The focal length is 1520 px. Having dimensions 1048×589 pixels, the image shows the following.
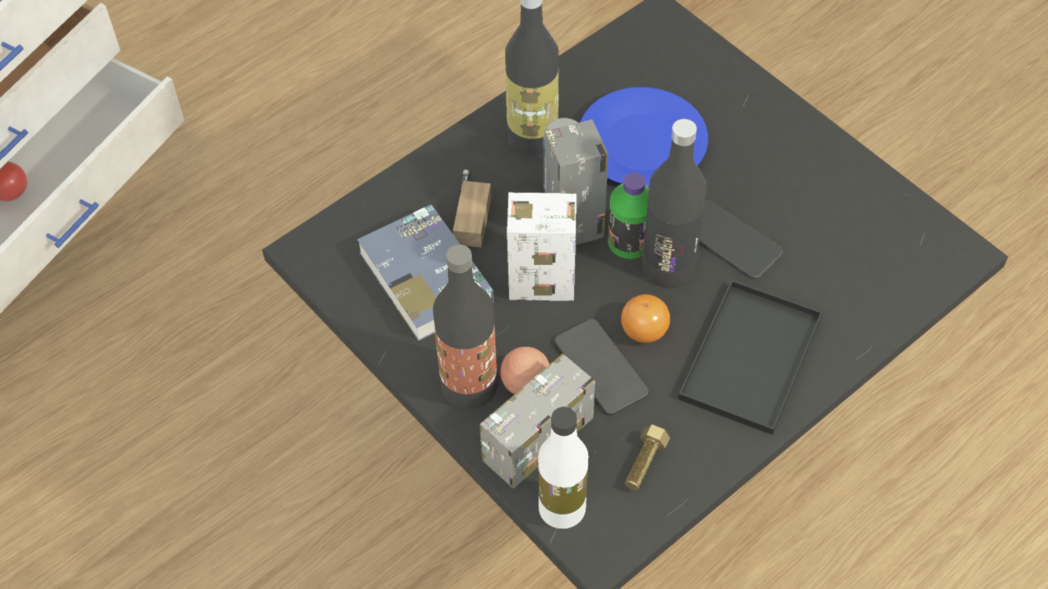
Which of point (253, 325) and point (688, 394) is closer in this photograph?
point (688, 394)

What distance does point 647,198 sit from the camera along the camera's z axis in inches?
82.54

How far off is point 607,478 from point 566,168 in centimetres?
41.4

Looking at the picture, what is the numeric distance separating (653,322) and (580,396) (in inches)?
6.79

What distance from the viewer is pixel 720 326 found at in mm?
2106

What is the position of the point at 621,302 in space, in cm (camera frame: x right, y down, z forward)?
(13.6, 1.1, 213.5)

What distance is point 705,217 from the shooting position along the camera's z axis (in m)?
2.207

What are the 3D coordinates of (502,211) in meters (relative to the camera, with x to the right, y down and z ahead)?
(-0.032, -0.121, 2.227)

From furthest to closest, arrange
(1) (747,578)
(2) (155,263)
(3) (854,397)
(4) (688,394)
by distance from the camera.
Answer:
(2) (155,263) > (3) (854,397) > (1) (747,578) > (4) (688,394)

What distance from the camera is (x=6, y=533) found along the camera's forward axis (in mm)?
2614

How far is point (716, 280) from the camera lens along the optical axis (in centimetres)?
215.4

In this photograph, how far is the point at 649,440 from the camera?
6.508 feet

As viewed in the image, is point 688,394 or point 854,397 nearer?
point 688,394

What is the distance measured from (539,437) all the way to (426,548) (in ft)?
2.402

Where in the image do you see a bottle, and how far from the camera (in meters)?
[628, 217], 2.098 meters

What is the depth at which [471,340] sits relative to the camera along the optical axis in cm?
190.2

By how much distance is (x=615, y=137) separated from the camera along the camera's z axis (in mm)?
2299

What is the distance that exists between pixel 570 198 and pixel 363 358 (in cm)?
36.3
